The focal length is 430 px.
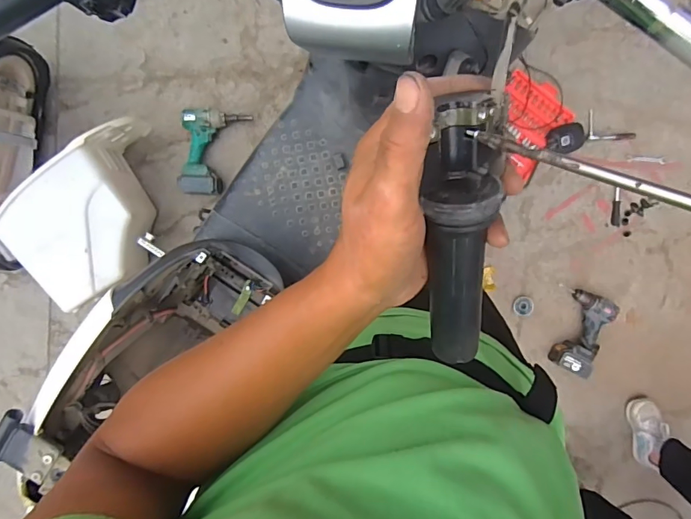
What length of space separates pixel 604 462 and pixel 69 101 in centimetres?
199.1

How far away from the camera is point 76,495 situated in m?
0.266

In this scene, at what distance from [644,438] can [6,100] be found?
2.053 meters

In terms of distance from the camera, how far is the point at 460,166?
0.801 feet

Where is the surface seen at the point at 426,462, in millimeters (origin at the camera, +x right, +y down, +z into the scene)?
(51, 128, 274)

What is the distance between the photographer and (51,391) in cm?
69.7

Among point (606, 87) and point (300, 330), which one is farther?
point (606, 87)

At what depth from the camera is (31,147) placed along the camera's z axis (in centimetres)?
124.0

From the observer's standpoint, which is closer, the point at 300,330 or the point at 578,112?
the point at 300,330

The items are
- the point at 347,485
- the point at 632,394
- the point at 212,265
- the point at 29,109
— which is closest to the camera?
the point at 347,485

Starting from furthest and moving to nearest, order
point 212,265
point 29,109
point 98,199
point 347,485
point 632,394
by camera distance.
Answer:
point 632,394 → point 29,109 → point 98,199 → point 212,265 → point 347,485

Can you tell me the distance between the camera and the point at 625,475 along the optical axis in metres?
1.392

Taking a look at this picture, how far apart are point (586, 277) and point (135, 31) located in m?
1.528

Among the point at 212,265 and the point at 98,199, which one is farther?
the point at 98,199

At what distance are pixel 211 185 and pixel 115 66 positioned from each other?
0.453m

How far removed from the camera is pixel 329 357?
29.5 cm

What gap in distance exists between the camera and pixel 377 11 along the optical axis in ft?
1.157

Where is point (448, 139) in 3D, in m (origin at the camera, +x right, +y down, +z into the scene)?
(0.056, -0.065, 0.236)

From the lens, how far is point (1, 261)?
1.173m

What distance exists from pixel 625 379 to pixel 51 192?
67.76 inches

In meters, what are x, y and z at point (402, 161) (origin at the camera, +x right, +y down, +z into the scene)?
(0.027, -0.046, 0.203)

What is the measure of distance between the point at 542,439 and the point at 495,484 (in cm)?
8.6

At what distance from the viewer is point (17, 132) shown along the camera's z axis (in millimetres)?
1212
